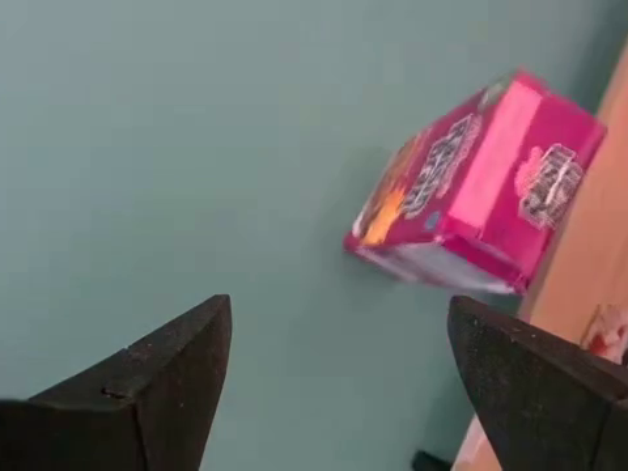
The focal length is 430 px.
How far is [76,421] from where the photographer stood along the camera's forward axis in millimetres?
45

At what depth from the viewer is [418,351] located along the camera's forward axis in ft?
0.876

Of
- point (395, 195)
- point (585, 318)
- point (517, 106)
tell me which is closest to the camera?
point (517, 106)

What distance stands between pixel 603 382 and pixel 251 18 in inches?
10.17

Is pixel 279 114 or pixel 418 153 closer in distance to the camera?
pixel 418 153

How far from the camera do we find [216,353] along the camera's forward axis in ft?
0.296

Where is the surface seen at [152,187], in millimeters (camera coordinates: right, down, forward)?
(-92, -27, 238)

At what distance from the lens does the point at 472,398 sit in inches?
3.70

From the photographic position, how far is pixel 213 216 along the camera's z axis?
245mm

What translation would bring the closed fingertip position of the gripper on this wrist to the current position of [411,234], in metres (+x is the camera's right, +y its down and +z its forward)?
(0.030, -0.021, 0.054)

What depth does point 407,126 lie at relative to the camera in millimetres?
273

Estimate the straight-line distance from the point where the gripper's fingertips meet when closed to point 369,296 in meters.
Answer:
0.156

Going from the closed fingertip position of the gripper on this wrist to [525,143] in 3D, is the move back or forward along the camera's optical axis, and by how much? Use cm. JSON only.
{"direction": "forward", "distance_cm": 3.8}

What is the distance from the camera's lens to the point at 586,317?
0.238 metres

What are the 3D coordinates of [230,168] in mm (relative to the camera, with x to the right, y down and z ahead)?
(-49, -40, 248)

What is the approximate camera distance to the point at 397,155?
0.860 feet

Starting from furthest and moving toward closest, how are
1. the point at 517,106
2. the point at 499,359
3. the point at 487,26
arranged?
the point at 487,26
the point at 517,106
the point at 499,359

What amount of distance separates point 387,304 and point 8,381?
216 millimetres

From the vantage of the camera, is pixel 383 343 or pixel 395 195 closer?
pixel 395 195

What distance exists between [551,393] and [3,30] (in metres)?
0.295

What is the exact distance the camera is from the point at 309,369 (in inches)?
9.92

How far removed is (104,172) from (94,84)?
0.164 feet

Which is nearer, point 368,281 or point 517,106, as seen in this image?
point 517,106

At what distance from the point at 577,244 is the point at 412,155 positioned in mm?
108

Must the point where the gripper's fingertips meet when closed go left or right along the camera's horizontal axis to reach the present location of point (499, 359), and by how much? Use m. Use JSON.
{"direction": "right", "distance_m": 0.029}

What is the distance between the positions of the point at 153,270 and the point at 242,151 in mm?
86

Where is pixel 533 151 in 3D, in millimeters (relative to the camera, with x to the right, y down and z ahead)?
(75, -29, 147)
